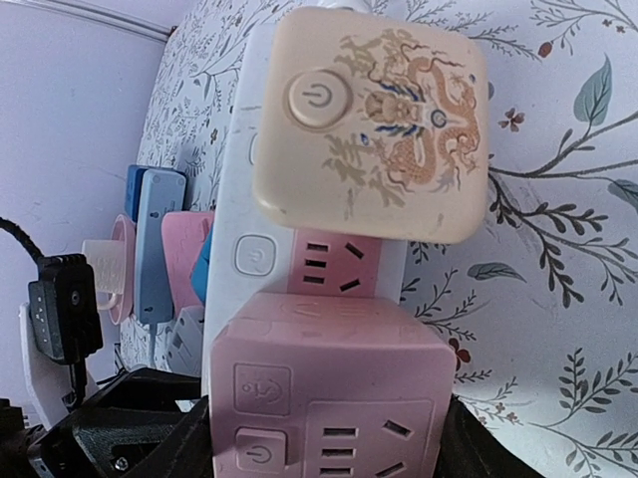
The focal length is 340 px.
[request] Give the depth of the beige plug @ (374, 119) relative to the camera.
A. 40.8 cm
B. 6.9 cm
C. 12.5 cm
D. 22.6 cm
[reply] B
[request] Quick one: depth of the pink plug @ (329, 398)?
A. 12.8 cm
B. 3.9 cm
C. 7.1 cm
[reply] C
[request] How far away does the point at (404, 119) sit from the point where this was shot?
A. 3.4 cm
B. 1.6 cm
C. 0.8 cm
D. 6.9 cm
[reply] D
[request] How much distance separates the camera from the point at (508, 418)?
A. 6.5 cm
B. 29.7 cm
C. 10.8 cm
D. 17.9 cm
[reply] C
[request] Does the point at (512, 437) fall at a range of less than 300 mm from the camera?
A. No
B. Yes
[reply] B
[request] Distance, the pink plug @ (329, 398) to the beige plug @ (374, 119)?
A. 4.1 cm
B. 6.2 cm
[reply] B
